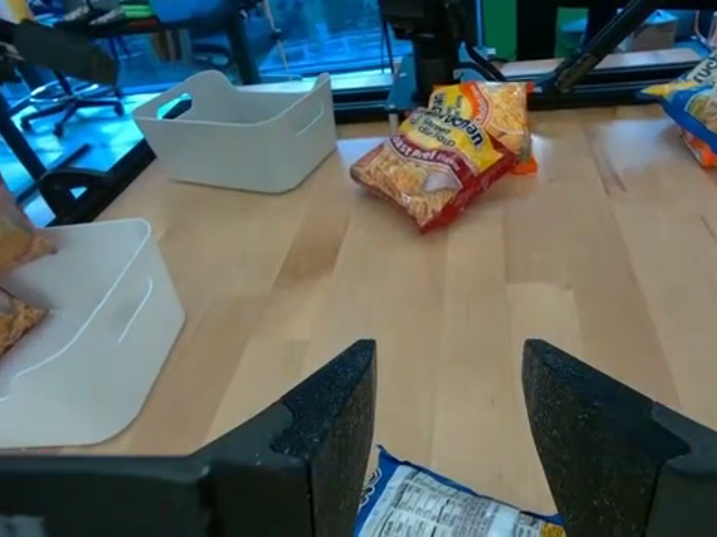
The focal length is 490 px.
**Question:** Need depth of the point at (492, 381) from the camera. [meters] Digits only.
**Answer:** 0.300

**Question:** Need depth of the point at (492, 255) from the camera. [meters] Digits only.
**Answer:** 0.392

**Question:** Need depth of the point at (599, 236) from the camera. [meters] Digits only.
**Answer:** 0.385

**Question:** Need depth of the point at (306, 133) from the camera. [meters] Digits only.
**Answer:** 0.526

